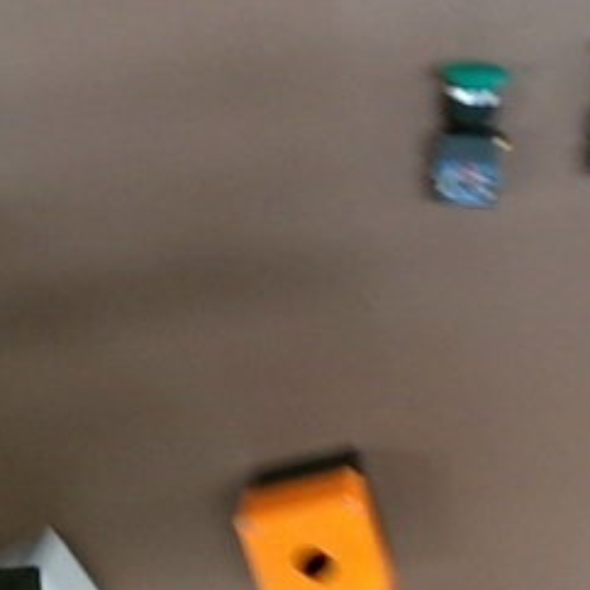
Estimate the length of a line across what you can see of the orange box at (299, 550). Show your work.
Physical span: about 8.1 cm
Edges: (249, 565), (378, 527)
Span in pixels = sqrt((378 - 249)^2 + (565 - 527)^2) = 134 px
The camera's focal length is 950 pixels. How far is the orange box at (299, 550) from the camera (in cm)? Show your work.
Distance from the camera = focal length * physical span / span in pixels = 950 * 8.1 / 134 = 57.4 cm
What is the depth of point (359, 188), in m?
0.563
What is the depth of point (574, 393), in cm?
59.8
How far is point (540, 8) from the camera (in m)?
0.534
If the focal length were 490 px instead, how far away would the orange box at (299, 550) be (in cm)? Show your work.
Distance from the camera = focal length * physical span / span in pixels = 490 * 8.1 / 134 = 29.6 cm
